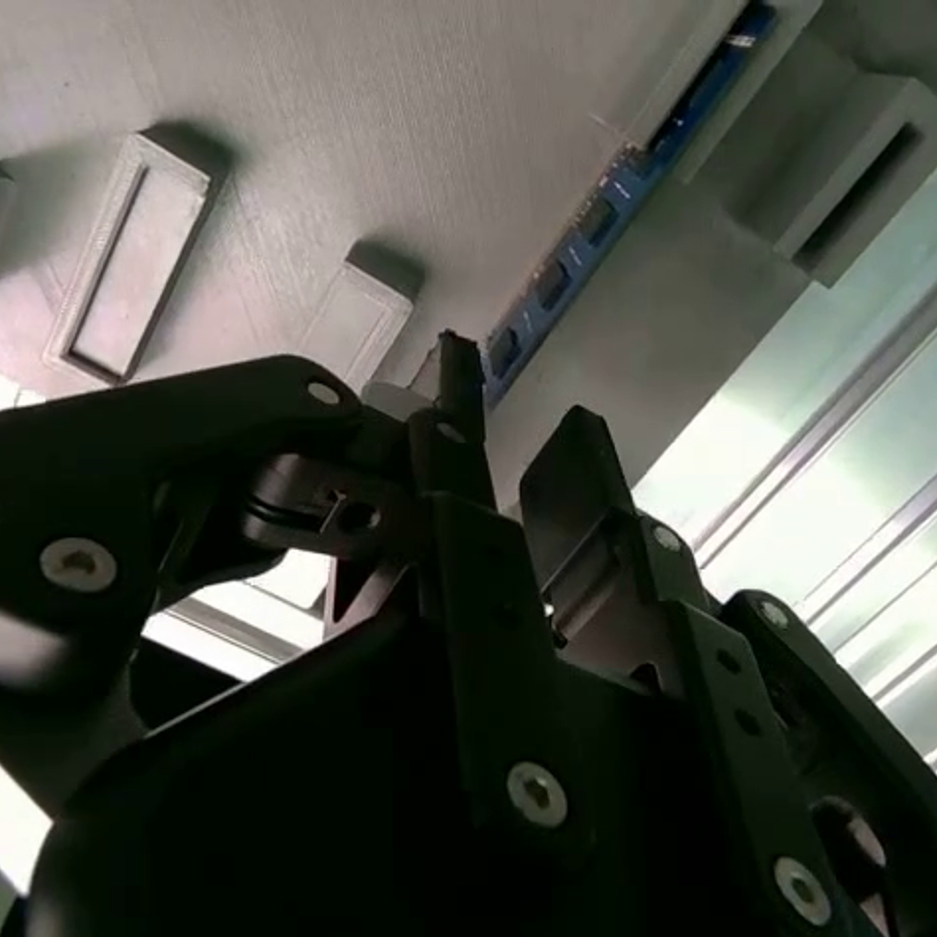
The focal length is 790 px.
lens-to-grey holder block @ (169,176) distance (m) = 0.154
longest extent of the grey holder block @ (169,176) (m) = 0.057
